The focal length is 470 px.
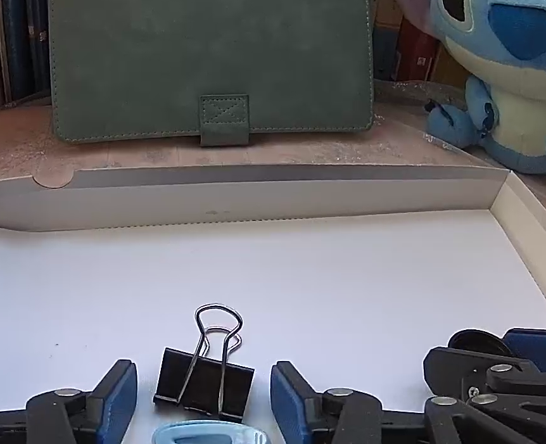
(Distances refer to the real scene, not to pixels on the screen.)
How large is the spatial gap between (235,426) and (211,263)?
0.089 meters

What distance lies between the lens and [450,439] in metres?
0.079

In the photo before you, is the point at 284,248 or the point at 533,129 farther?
the point at 533,129

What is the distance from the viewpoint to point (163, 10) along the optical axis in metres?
0.272

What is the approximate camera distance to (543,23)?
24.6 centimetres

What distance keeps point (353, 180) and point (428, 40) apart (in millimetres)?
208

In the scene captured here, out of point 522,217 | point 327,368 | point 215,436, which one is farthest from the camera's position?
point 522,217

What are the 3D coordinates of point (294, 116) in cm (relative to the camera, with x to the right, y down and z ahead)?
(1.5, -7.1, 31.1)

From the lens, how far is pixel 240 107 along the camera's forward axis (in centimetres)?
29.9

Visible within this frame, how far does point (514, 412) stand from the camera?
0.310 feet

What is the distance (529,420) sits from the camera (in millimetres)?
89

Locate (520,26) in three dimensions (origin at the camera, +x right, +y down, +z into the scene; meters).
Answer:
(0.162, -0.126, 0.256)

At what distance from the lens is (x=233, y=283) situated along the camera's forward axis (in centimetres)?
21.3

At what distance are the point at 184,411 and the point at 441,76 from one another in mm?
361

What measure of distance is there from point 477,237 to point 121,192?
0.202 m

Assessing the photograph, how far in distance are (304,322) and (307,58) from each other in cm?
18.4

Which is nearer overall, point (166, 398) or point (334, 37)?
point (166, 398)

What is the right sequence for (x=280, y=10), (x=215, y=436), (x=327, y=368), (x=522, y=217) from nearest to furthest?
(x=215, y=436)
(x=327, y=368)
(x=522, y=217)
(x=280, y=10)

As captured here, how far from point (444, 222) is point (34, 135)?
267 millimetres

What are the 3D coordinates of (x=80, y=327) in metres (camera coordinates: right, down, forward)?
(-0.079, 0.043, 0.181)

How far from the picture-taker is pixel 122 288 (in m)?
0.200

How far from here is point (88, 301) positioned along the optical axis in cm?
19.2

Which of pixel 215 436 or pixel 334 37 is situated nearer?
pixel 215 436
